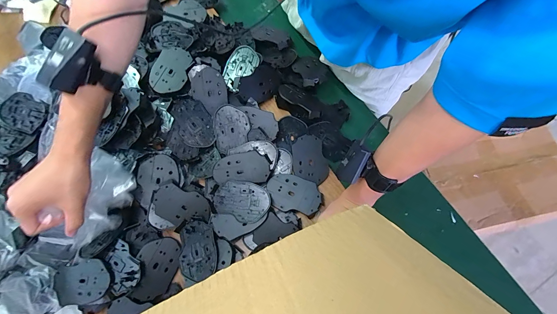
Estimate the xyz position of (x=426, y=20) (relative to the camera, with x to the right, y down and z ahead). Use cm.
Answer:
(16.7, -15.3, 29.0)

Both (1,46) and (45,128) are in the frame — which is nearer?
(45,128)

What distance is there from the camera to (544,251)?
116.0 cm

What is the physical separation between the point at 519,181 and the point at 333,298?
1061 mm

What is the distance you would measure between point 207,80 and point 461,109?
0.47 meters

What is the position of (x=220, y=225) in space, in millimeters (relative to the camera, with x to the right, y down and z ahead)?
(-111, 132, 498)

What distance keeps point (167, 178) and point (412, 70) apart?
536mm

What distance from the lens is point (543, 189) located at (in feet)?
2.86

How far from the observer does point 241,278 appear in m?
0.23

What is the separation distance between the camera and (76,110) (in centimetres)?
32.9

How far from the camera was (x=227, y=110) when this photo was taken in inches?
21.49

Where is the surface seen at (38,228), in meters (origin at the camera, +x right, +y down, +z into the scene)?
(-0.326, 0.097, 0.349)

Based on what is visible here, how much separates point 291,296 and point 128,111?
474 mm

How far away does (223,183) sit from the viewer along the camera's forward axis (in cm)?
51.4

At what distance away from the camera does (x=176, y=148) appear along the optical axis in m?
0.54

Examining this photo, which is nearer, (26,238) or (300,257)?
(300,257)

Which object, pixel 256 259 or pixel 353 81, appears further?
pixel 353 81

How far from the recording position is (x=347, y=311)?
182 mm

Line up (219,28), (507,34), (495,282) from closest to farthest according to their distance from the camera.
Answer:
(507,34), (495,282), (219,28)

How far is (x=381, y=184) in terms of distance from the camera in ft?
1.32

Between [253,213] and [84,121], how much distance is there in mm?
302

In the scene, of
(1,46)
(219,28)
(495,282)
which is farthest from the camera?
(1,46)

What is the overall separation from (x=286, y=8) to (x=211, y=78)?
311 mm
